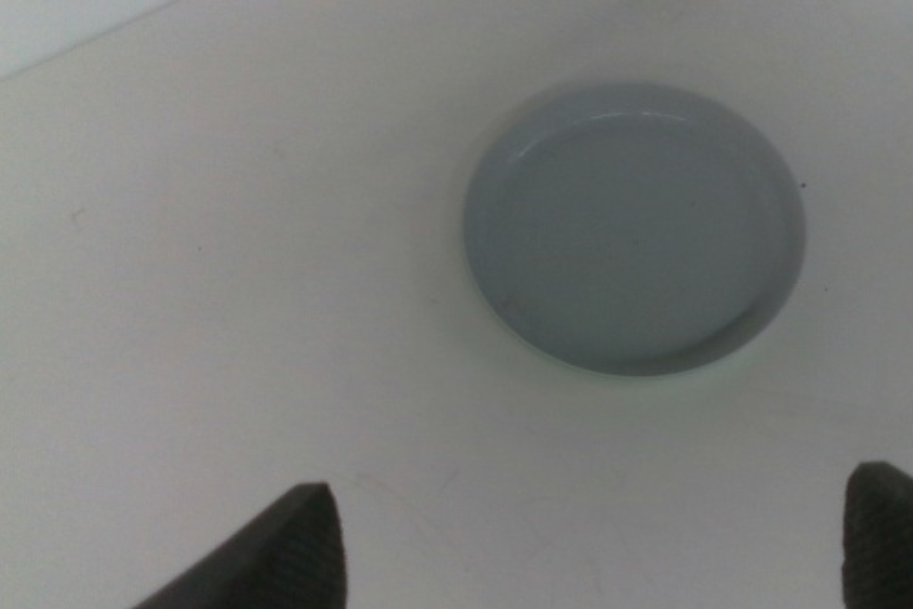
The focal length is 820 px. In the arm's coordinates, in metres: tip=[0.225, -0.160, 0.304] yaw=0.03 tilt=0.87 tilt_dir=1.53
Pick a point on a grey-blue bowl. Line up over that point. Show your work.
Grey-blue bowl: at (633, 229)
Spot straight below the gripper: below the picture
Offset right in the picture ≈ 0.053 m
Offset up in the picture ≈ 0.249 m
Picture right, in the arm's axes = (cos(yaw), sin(yaw)) = (cos(0.03), sin(0.03)) = (1.000, 0.030)
Picture up, in the arm's axes = (-sin(yaw), cos(yaw)) = (-0.030, 1.000)
Move = offset right · picture right + offset up · picture up = 0.053 · (1.000, 0.030) + 0.249 · (-0.030, 1.000) = (0.046, 0.251) m
Goal = tip + move = (0.225, -0.160) + (0.046, 0.251) = (0.271, 0.091) m
Length of the move = √(0.046² + 0.251²) = 0.255 m
Lined up before the move (within 0.02 m)? 0.255 ≥ 0.02, so no
